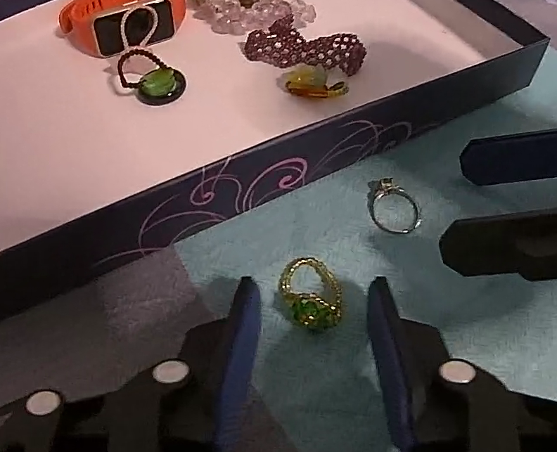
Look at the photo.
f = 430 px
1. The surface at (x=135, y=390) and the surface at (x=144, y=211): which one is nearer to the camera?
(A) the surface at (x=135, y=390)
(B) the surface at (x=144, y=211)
A
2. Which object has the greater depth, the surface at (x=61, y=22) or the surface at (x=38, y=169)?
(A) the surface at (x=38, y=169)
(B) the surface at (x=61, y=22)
B
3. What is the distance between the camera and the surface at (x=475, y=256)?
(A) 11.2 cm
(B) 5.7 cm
A
